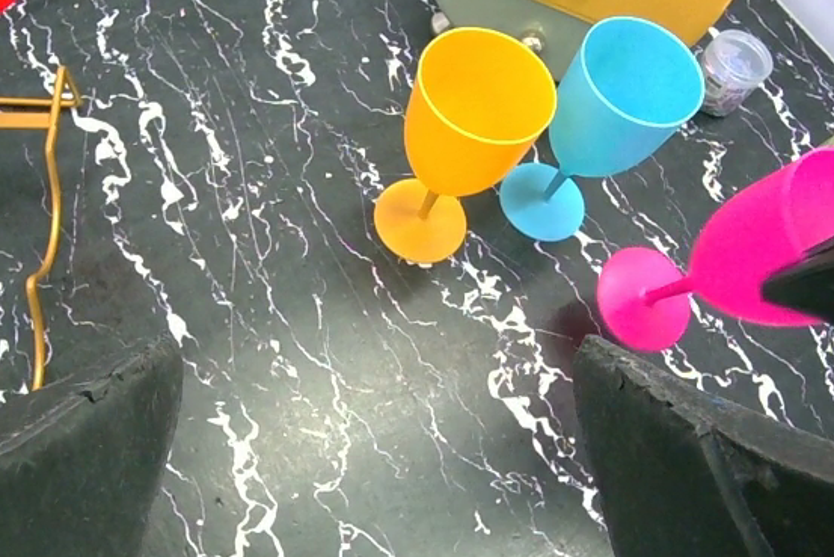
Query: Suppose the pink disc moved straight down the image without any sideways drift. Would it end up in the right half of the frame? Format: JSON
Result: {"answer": "yes"}
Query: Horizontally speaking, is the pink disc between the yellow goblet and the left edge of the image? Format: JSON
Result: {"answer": "no"}
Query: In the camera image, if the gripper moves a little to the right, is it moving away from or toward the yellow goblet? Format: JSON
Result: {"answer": "toward"}
